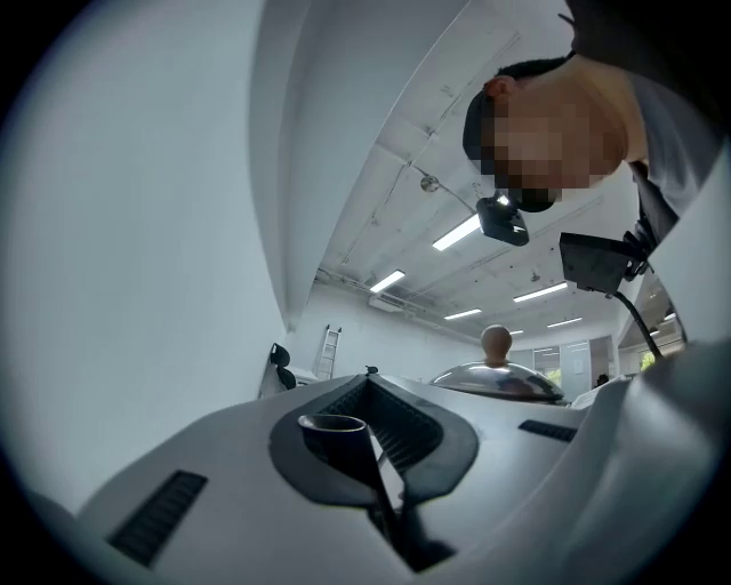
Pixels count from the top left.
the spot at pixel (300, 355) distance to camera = 4.1m
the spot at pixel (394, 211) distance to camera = 2.5m
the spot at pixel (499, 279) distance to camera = 3.6m
